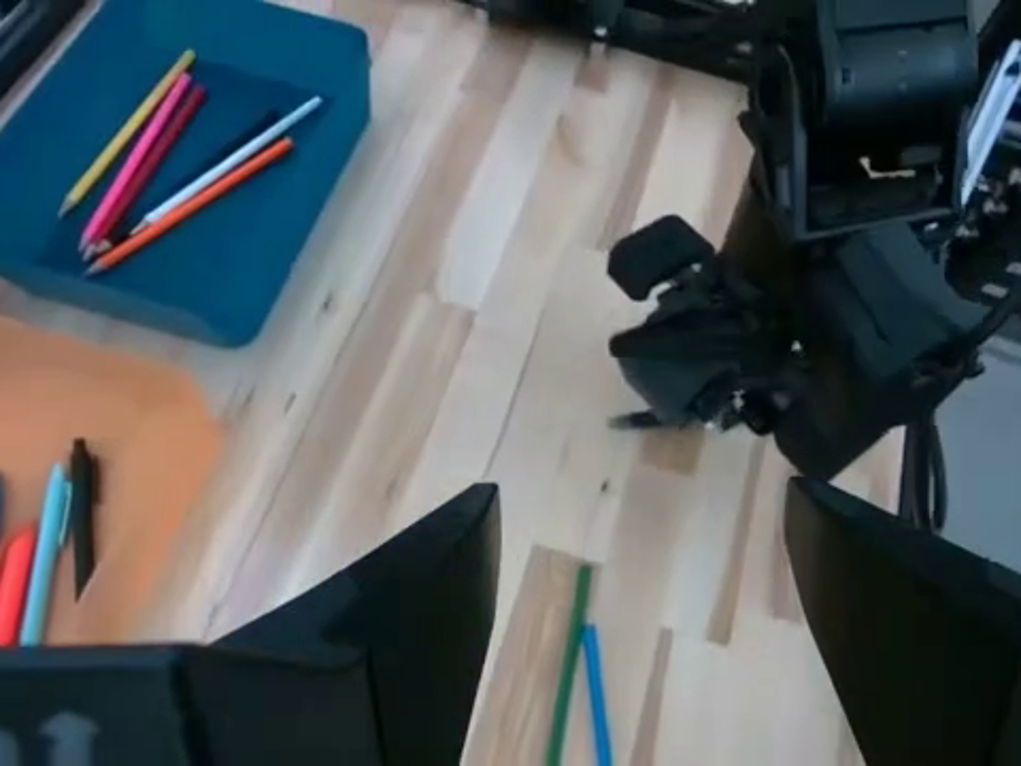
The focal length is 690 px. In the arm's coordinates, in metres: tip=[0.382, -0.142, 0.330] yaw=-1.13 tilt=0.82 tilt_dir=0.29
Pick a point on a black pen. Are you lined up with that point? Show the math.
Black pen: pixel (81, 458)
Spot straight below the gripper: (509, 668)
Gap right in the picture ≈ -0.267 m
Gap up in the picture ≈ 0.116 m
Picture right, in the arm's axes = (cos(yaw), sin(yaw)) = (cos(-1.13), sin(-1.13)) = (0.427, -0.904)
Picture up, in the arm's axes = (-sin(yaw), cos(yaw)) = (0.904, 0.427)
Move = gap right × picture right + gap up × picture up = -0.267 × (0.427, -0.904) + 0.116 × (0.904, 0.427) = (-0.009, 0.291) m
New position = tip + move = (0.382, -0.142) + (-0.009, 0.291) = (0.373, 0.149) m
Distance to move = √((-0.009)² + 0.291²) = 0.291 m
Lined up (within 0.02 m)? 0.291 ≥ 0.02, so no
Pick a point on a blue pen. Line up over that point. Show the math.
Blue pen: pixel (56, 490)
Spot straight below the gripper: (509, 668)
Gap right in the picture ≈ -0.276 m
Gap up in the picture ≈ 0.096 m
Picture right, in the arm's axes = (cos(yaw), sin(yaw)) = (cos(-1.13), sin(-1.13)) = (0.427, -0.904)
Picture up, in the arm's axes = (-sin(yaw), cos(yaw)) = (0.904, 0.427)
Move = gap right × picture right + gap up × picture up = -0.276 × (0.427, -0.904) + 0.096 × (0.904, 0.427) = (-0.031, 0.290) m
New position = tip + move = (0.382, -0.142) + (-0.031, 0.290) = (0.351, 0.148) m
Distance to move = √((-0.031)² + 0.290²) = 0.292 m
Lined up already (within 0.02 m)? 0.292 ≥ 0.02, so no
